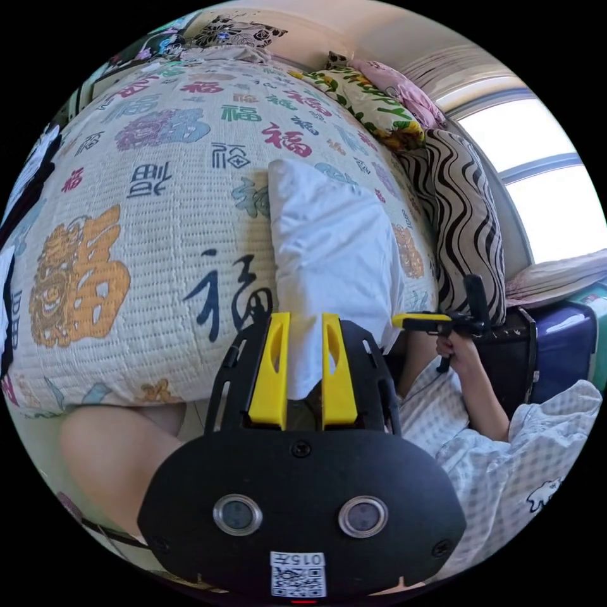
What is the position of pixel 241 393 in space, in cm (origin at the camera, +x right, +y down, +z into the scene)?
(-2.8, 3.5, 6.8)

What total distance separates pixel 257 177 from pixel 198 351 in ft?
0.842

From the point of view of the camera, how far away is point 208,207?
0.596 ft

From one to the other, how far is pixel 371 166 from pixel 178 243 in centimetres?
60.5

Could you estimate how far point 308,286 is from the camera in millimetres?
200

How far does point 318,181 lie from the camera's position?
0.243m

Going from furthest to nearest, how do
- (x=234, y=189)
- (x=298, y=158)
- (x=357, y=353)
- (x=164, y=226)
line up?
(x=298, y=158) > (x=234, y=189) > (x=164, y=226) > (x=357, y=353)

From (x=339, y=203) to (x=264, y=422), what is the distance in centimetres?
29.3

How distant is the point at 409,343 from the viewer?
459 millimetres

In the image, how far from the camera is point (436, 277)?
562 millimetres

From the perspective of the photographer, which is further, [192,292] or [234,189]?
[234,189]

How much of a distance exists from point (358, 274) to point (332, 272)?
0.053m

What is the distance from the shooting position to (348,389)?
7.1 centimetres

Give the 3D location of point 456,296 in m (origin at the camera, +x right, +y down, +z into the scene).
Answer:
(0.534, -0.049, 0.494)

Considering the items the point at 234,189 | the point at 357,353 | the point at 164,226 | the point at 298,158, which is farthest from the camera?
the point at 298,158

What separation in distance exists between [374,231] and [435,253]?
21.57 inches

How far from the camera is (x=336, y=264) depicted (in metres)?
0.230

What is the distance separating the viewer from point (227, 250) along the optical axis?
19.1 centimetres

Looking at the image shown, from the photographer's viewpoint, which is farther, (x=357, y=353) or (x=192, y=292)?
(x=192, y=292)

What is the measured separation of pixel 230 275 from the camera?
0.188 meters

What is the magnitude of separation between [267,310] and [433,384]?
362 millimetres

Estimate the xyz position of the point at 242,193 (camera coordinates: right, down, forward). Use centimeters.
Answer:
(-9.0, -16.4, 20.9)

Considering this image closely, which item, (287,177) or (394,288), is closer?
(287,177)
